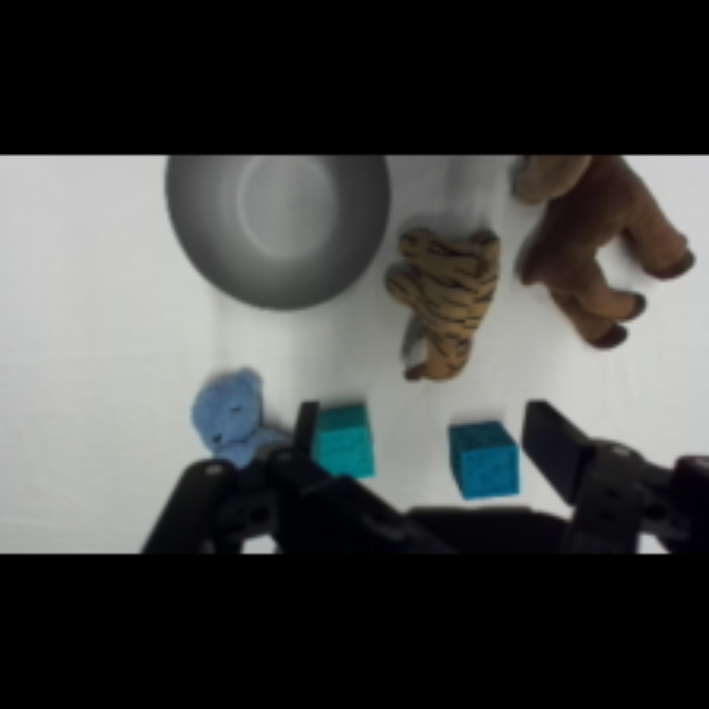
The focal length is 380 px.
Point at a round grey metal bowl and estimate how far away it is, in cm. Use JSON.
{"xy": [276, 232], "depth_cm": 36.1}
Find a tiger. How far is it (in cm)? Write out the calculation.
Position in the image: (451, 286)
Edges: (443, 242), (443, 381)
Apparent size = 381 - 242 = 139 px
True size: about 12.0 cm
Depth = focal length * true size / apparent size = 380 * 12.0 / 139 = 32.8 cm
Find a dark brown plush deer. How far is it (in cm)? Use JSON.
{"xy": [593, 200], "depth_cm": 30.8}
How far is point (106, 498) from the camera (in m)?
0.45
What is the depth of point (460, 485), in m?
0.39
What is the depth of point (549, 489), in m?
0.44
